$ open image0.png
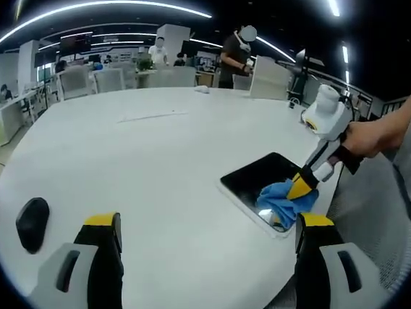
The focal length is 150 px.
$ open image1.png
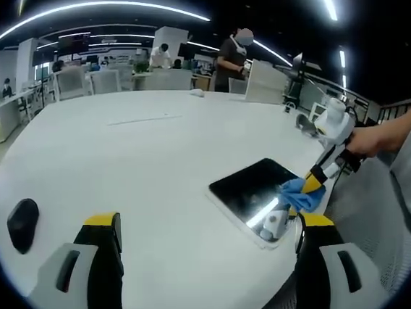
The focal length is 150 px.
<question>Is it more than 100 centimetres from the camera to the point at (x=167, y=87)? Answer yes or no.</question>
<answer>Yes</answer>
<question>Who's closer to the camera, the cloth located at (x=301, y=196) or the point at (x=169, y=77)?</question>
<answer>The cloth located at (x=301, y=196)</answer>
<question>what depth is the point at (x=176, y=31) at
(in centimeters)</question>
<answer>404.6 centimetres</answer>
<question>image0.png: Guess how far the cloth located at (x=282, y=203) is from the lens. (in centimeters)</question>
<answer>23.4 centimetres</answer>
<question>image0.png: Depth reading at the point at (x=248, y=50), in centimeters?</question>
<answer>144.2 centimetres</answer>
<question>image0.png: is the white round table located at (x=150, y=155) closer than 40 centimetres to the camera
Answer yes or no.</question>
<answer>Yes</answer>
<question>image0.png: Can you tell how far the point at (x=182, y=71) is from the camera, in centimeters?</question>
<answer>219.5 centimetres</answer>
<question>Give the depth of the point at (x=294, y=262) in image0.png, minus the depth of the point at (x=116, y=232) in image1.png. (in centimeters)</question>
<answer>8.4 centimetres</answer>
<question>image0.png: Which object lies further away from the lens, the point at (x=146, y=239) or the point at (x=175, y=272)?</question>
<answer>The point at (x=146, y=239)</answer>
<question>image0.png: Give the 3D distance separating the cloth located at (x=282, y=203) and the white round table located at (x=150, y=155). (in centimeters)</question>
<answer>29.8 centimetres</answer>
